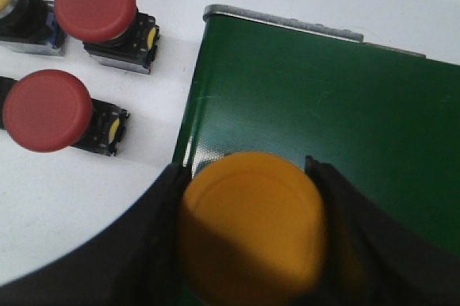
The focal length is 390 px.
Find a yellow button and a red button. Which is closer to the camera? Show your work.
Yellow button: pixel (254, 223), depth ~ 9.9 cm
Red button: pixel (47, 109), depth ~ 17.5 cm
Comparison: 9.9 < 17.5
Answer: yellow button
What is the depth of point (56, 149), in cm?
17.6
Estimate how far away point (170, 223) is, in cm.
9.7
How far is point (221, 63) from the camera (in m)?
0.189
